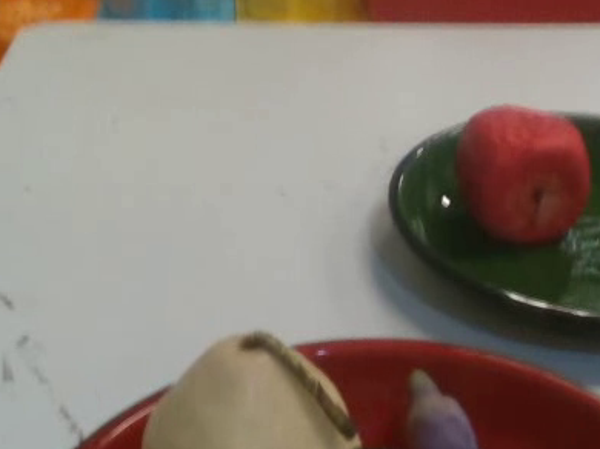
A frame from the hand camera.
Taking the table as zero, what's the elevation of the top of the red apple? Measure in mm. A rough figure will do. 65 mm.
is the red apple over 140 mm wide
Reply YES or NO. NO.
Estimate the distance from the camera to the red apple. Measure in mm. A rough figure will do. 479 mm.
